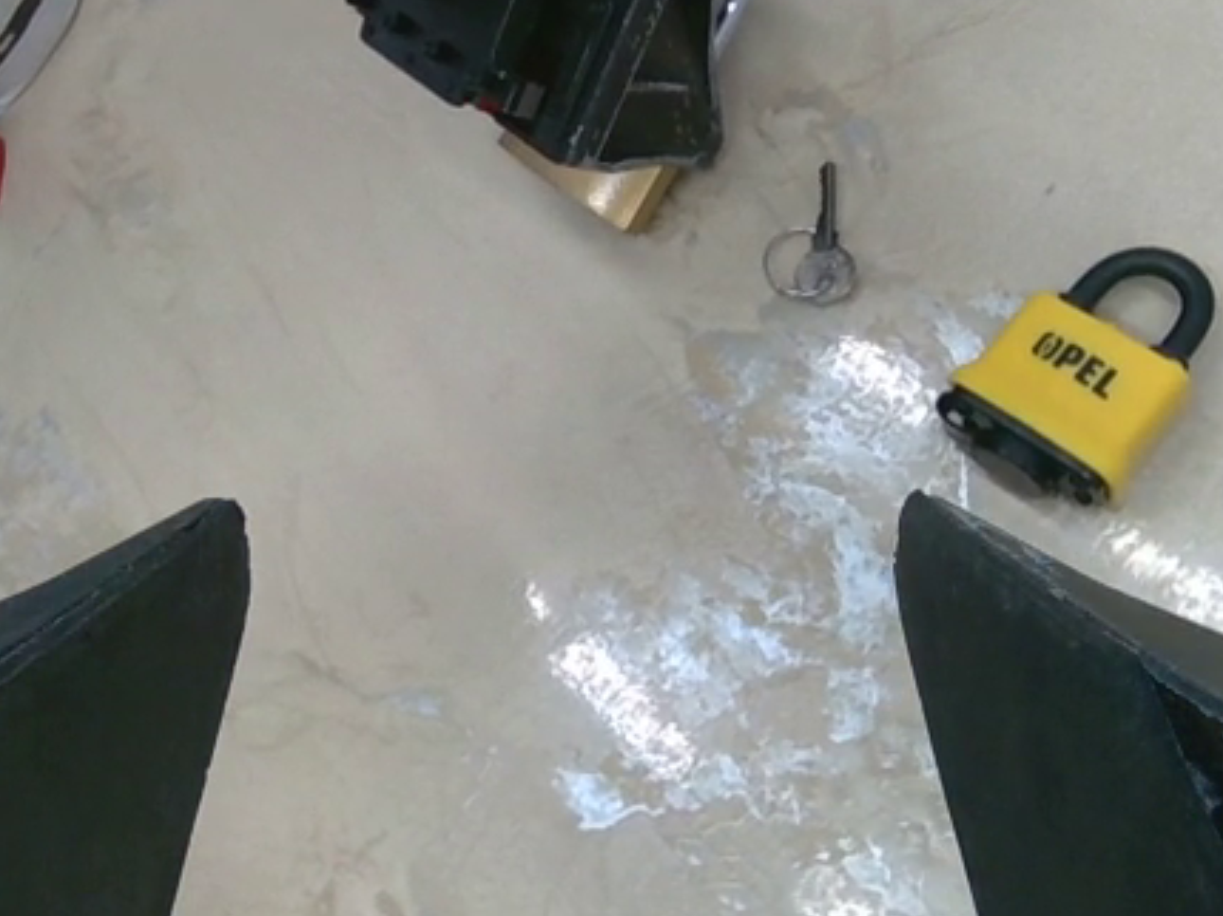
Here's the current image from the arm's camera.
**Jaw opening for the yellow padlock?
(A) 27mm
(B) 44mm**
B

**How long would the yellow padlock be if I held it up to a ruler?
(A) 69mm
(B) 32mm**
A

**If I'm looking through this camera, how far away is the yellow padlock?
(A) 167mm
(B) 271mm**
B

